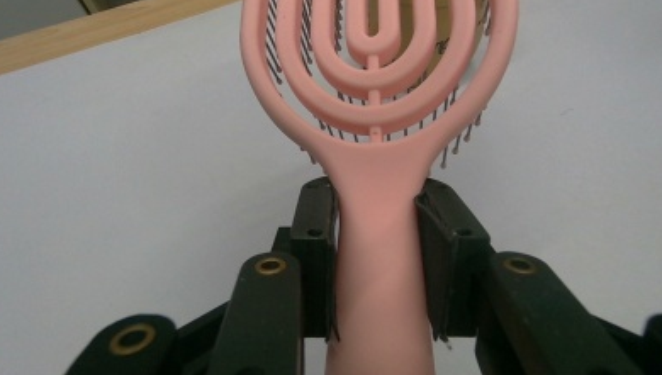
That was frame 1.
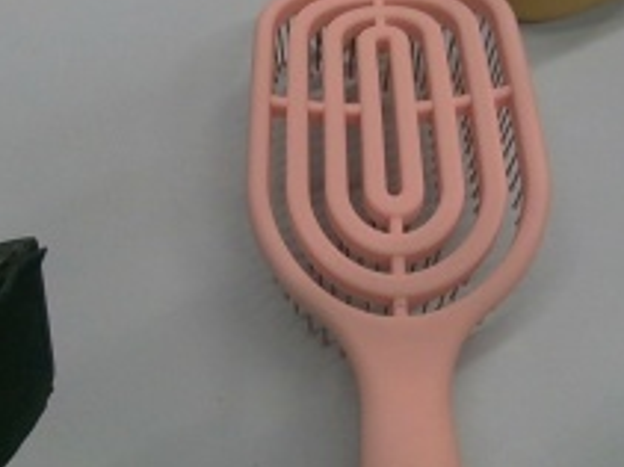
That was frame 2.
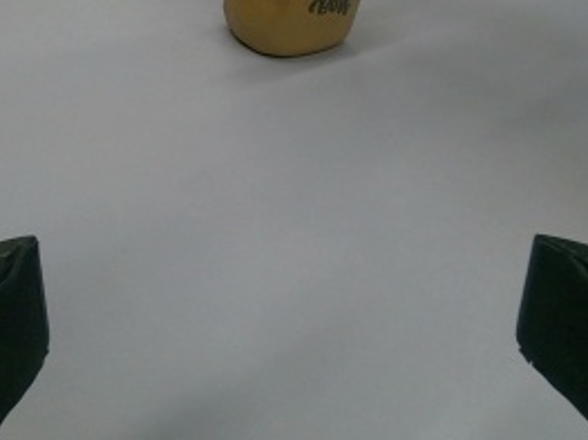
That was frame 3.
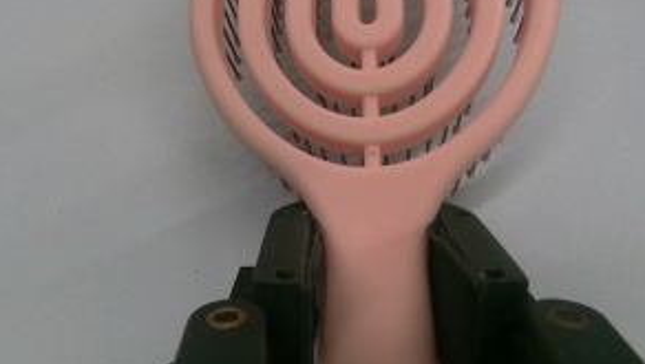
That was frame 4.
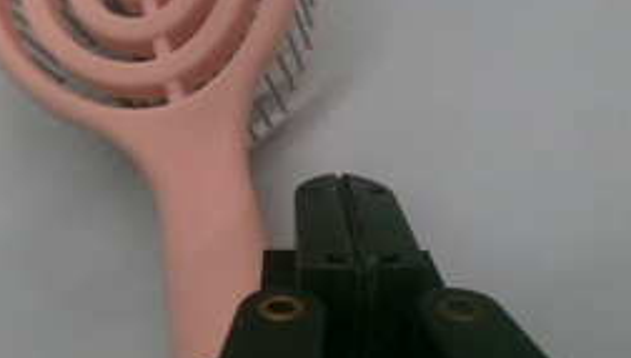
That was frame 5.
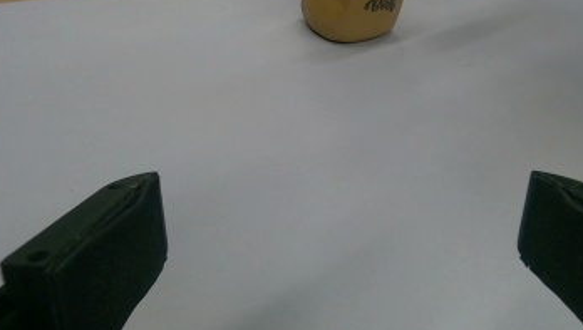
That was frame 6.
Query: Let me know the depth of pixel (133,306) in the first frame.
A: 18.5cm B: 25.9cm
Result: A
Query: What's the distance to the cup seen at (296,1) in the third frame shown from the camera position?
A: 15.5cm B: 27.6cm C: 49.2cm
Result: B
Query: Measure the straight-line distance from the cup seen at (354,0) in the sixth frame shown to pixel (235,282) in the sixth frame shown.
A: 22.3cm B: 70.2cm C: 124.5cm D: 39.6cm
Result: A
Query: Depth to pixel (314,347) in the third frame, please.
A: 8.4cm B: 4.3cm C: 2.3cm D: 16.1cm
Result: D
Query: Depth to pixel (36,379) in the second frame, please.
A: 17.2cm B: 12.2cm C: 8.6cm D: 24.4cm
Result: C
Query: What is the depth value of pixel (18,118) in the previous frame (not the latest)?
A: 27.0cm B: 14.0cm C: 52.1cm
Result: B
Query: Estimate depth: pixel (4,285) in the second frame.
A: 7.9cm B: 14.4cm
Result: A
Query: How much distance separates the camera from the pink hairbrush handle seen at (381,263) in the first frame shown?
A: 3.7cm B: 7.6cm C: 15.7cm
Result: B
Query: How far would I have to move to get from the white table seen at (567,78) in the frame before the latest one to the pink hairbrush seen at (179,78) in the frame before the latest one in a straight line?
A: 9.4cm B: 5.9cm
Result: A
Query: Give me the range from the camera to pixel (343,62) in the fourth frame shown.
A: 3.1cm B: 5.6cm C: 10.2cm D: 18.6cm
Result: C
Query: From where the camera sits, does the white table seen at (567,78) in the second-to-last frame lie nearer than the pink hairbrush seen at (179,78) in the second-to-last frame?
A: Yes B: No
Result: B
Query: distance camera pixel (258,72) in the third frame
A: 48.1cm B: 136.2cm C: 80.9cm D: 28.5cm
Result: D
